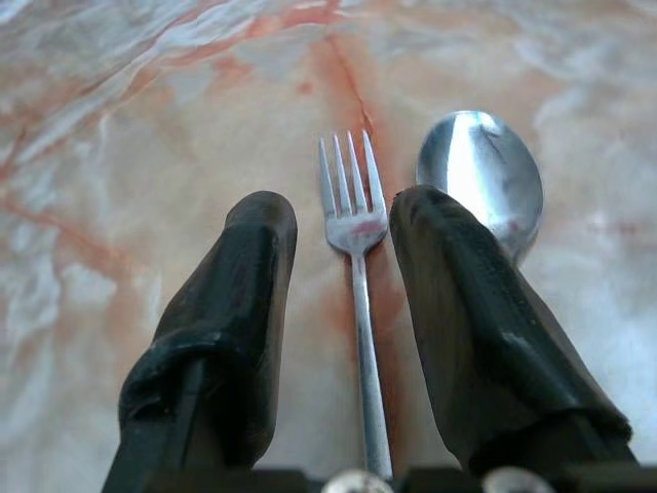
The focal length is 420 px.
Question: Estimate depth: the fork at (351,221). Give it in centimeters. Number only.
Answer: 14.6

Question: Give the depth of point (439,204) relative to the camera. Give it in centimeters. Number only.
Answer: 9.7

Question: How far into the scene is point (100,16), counting from the camera in centimeters? Number only.
Answer: 43.6

